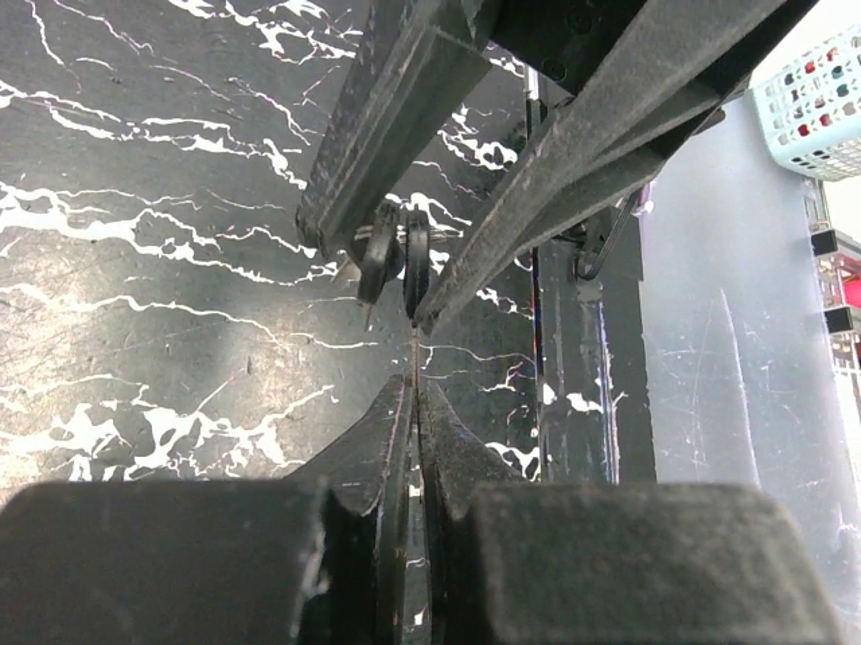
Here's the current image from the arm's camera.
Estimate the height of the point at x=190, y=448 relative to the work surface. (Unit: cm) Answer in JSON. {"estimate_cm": 0.0}
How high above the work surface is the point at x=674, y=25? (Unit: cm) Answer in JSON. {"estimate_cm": 24.6}
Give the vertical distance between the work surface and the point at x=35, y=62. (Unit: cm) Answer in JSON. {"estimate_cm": 0.0}
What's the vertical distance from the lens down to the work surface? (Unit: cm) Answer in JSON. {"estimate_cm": 28.1}
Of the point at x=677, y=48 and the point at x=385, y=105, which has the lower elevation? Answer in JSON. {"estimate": "point at x=385, y=105"}
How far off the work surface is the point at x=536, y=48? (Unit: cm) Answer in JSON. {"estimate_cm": 20.4}
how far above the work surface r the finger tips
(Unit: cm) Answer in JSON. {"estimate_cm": 15.2}
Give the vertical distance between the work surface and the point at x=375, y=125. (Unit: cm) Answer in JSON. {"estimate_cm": 20.8}
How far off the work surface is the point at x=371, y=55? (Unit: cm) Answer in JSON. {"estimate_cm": 21.2}
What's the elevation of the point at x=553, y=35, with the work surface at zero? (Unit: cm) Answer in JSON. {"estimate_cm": 21.0}
